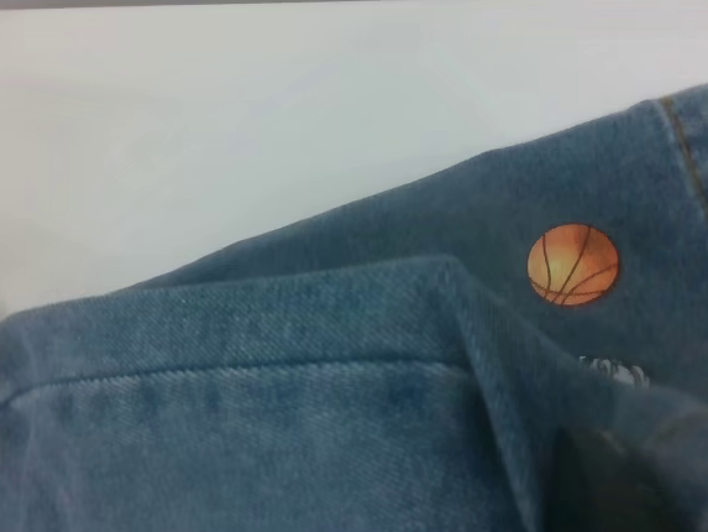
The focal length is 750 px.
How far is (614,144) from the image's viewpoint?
0.279m

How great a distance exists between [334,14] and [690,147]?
7.72 inches

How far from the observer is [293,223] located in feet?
1.082

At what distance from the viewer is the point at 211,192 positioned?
1.264 ft

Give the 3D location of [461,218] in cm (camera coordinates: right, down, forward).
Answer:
(4.2, -1.9, 29.7)

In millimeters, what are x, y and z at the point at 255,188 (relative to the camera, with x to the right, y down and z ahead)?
(-49, -38, 370)

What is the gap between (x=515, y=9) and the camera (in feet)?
1.076

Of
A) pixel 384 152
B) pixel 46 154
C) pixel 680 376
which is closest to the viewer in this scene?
pixel 680 376

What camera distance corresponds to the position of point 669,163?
266mm

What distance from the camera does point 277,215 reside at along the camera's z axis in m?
0.356

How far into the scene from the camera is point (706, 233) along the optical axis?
251 mm

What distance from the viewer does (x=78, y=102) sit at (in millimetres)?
480

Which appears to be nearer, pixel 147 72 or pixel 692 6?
pixel 692 6

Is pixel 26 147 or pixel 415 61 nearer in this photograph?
pixel 415 61

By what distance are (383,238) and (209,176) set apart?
5.08 inches

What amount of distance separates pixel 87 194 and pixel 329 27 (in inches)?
6.85

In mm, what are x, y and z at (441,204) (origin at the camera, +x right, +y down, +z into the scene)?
(35, -25, 304)

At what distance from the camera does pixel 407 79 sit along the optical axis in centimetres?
34.5

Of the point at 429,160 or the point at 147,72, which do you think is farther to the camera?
the point at 147,72

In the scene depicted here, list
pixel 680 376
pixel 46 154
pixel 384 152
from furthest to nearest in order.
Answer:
1. pixel 46 154
2. pixel 384 152
3. pixel 680 376

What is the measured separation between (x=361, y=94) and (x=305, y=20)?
0.224 ft

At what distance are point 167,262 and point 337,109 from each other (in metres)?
0.116

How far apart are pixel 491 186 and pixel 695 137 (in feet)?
0.237
